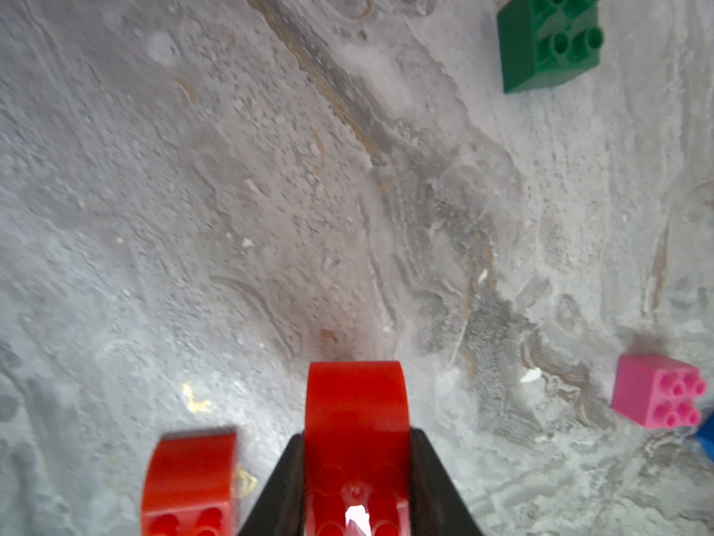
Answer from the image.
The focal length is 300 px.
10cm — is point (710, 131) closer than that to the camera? No
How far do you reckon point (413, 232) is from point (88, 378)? 14.3cm
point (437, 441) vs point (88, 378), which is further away Point (437, 441)
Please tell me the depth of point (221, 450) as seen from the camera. 12.4cm
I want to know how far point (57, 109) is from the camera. 10.4cm
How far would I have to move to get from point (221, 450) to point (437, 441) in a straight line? 10.3cm
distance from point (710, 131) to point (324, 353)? 23.4cm
